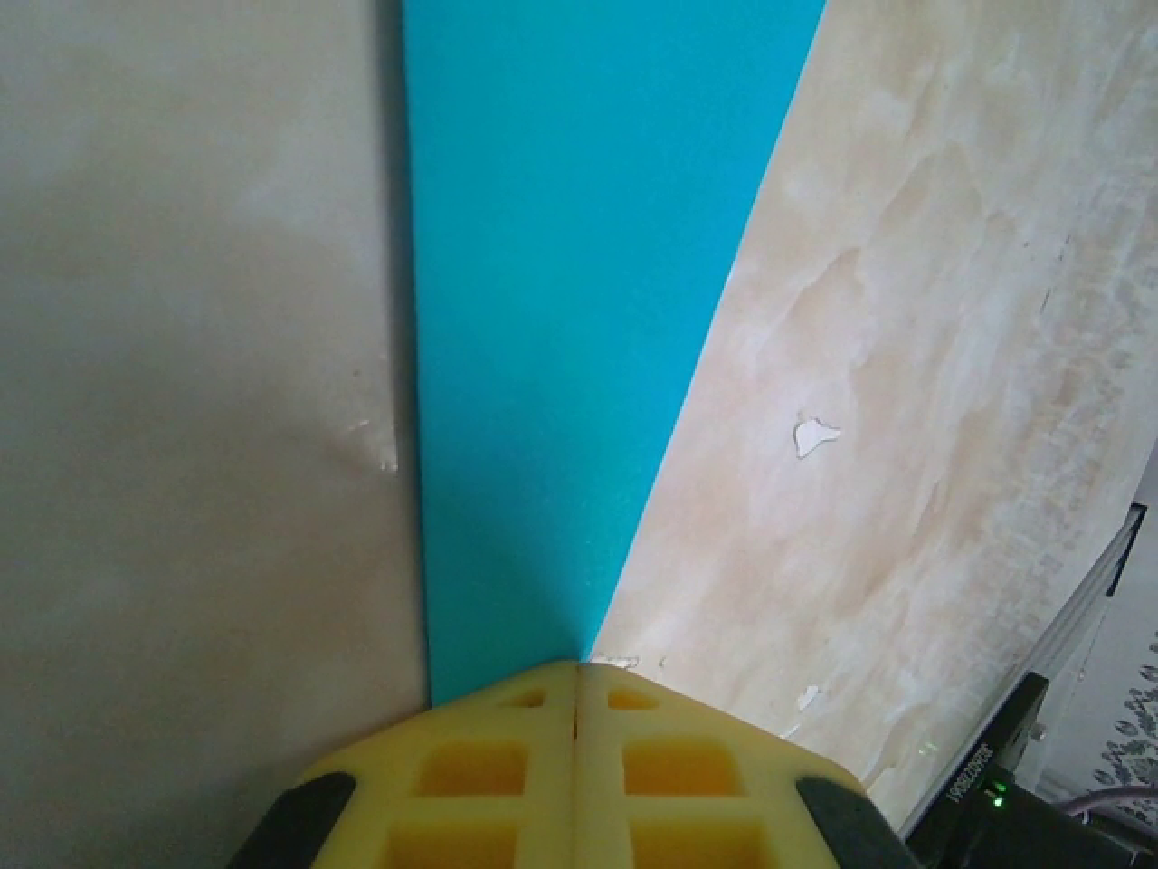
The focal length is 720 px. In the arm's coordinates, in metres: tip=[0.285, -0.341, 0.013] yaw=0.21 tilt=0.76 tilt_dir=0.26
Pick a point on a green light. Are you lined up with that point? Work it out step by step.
Green light: pixel (996, 802)
Spot straight below the gripper: (564, 693)
Error right in the image: about 0.259 m
Error up in the image: about -0.221 m
Image right, in the arm's axes = (cos(yaw), sin(yaw)) = (cos(0.21), sin(0.21)) = (0.978, 0.208)
Image up, in the arm's axes = (-sin(yaw), cos(yaw)) = (-0.208, 0.978)
Move = error right * image right + error up * image up = 0.259 * (0.978, 0.208) + (-0.221) * (-0.208, 0.978) = (0.299, -0.162) m
New position = tip + move = (0.285, -0.341) + (0.299, -0.162) = (0.584, -0.503) m
Length of the move = sqrt(0.299^2 + (-0.162)^2) = 0.340 m
Lined up (within 0.02 m)? 0.340 >= 0.02, so no
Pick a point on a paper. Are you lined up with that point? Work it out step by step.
Paper: pixel (579, 326)
Spot straight below the gripper: (564, 693)
Error right in the image: about -0.001 m
Error up in the image: about 0.051 m
Image right, in the arm's axes = (cos(yaw), sin(yaw)) = (cos(0.21), sin(0.21)) = (0.978, 0.208)
Image up, in the arm's axes = (-sin(yaw), cos(yaw)) = (-0.208, 0.978)
Move = error right * image right + error up * image up = -0.001 * (0.978, 0.208) + 0.051 * (-0.208, 0.978) = (-0.012, 0.050) m
New position = tip + move = (0.285, -0.341) + (-0.012, 0.050) = (0.273, -0.291) m
Length of the move = sqrt((-0.012)^2 + 0.050^2) = 0.051 m
Lined up (within 0.02 m)? 0.051 >= 0.02, so no
